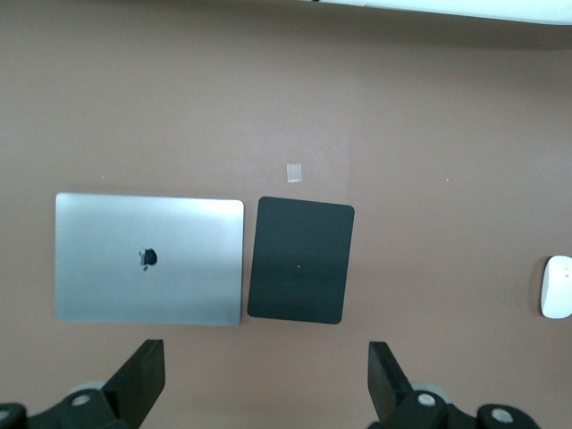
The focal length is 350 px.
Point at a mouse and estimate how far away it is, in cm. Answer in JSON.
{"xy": [556, 287], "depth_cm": 59.7}
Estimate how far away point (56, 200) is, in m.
0.553
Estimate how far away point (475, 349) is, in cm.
61.4
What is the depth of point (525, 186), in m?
0.598
